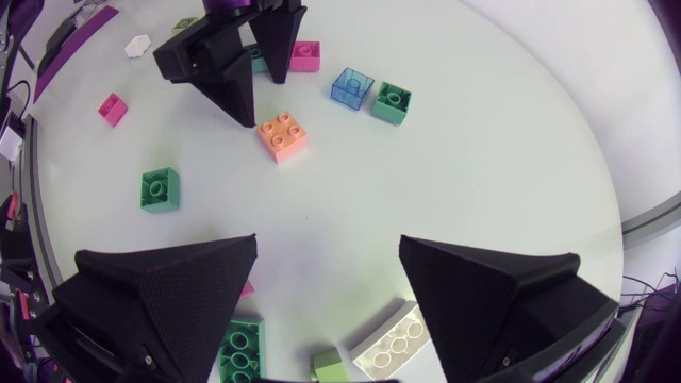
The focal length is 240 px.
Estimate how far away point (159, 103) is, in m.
0.216
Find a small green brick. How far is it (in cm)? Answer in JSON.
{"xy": [391, 104], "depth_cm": 21.5}
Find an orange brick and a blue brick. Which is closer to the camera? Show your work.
Orange brick: pixel (282, 134), depth ≈ 19.1 cm
Blue brick: pixel (351, 88), depth ≈ 21.6 cm
Depths: 19.1 < 21.6
Closer: orange brick
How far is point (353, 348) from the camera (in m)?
0.152
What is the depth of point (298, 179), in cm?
19.8
